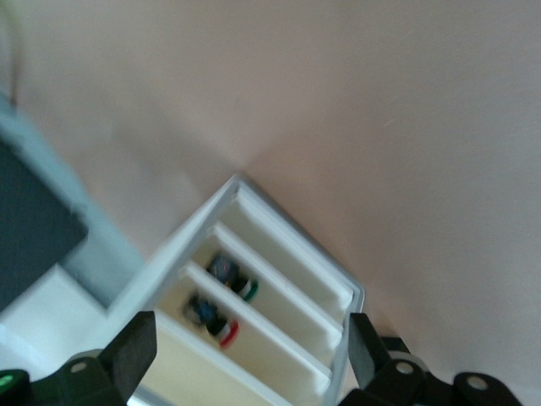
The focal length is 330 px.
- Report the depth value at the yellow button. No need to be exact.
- not in view
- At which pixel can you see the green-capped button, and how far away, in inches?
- <237, 280>, 19 inches
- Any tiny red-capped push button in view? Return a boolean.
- true
